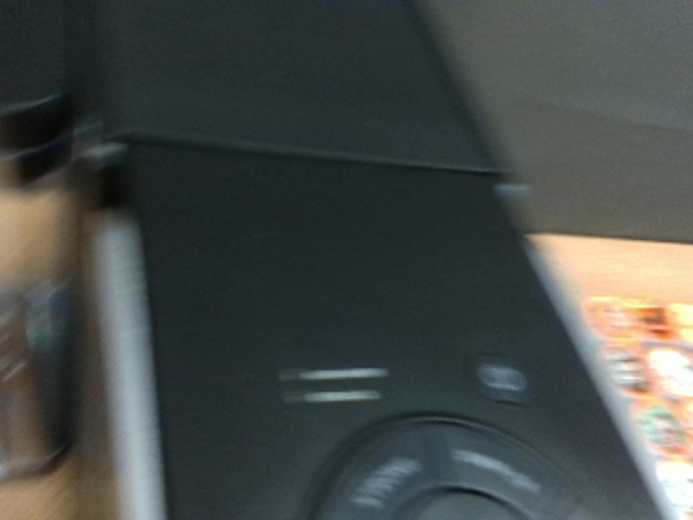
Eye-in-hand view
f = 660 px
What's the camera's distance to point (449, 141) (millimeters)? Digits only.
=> 200
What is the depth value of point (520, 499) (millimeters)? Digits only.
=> 135
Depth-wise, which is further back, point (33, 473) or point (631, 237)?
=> point (631, 237)
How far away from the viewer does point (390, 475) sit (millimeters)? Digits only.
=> 128
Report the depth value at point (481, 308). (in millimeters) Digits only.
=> 163
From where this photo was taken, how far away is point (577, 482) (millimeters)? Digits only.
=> 143
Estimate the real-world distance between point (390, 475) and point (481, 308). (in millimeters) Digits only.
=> 52
